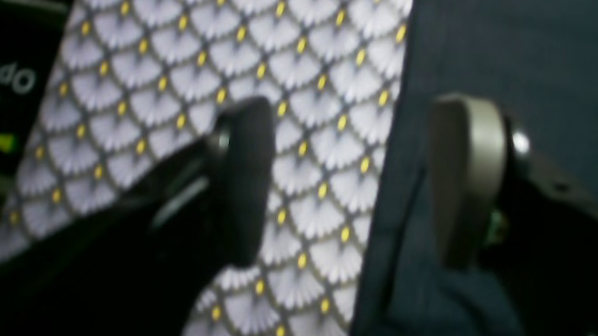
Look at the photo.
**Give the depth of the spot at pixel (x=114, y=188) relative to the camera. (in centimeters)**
26.4

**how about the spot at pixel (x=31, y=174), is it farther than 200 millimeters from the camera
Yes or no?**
yes

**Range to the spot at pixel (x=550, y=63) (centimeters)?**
21.4

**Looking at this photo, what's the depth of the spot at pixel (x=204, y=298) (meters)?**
0.248

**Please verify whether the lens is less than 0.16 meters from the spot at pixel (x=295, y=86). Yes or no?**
no

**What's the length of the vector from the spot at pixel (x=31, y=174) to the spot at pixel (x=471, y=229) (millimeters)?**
273

